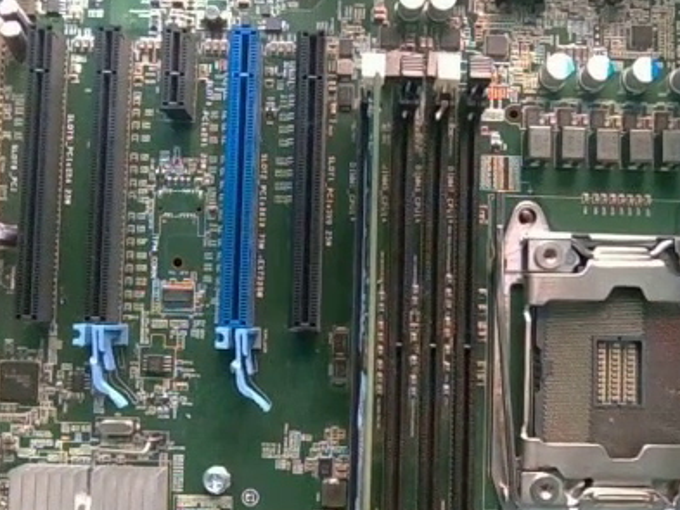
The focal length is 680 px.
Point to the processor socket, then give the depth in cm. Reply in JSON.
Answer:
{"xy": [618, 355], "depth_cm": 20.6}

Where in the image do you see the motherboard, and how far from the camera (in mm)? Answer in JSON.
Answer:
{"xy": [177, 396], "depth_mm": 207}

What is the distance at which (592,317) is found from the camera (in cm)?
20.7

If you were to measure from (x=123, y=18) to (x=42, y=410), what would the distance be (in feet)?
0.413

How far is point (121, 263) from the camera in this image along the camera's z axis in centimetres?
21.2

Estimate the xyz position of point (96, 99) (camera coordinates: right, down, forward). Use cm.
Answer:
(-7.6, -4.8, 21.7)

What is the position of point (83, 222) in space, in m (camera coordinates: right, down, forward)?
(-0.080, -0.010, 0.214)

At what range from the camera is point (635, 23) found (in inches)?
8.71

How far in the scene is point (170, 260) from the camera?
0.697ft

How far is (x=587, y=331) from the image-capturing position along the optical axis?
8.13 inches

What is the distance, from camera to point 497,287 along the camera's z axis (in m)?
0.207

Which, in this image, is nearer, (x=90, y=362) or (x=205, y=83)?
(x=90, y=362)

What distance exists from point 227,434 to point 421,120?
114 millimetres

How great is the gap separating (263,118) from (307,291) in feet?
0.186

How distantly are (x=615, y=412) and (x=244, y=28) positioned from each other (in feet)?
0.533

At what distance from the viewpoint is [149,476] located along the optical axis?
20.1 cm

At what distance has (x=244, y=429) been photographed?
0.677 feet

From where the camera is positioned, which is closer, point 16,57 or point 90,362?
point 90,362
